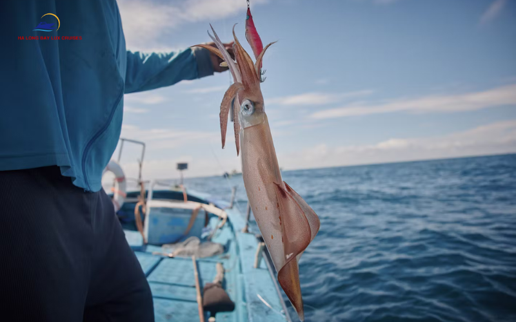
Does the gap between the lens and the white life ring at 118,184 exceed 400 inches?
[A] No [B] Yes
[A]
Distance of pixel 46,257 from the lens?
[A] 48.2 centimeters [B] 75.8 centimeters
[B]
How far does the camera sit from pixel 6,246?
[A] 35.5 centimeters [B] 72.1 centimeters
[B]
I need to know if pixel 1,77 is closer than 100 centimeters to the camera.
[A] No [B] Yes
[B]
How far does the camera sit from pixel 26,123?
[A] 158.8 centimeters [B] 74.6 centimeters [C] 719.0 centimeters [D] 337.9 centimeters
[B]
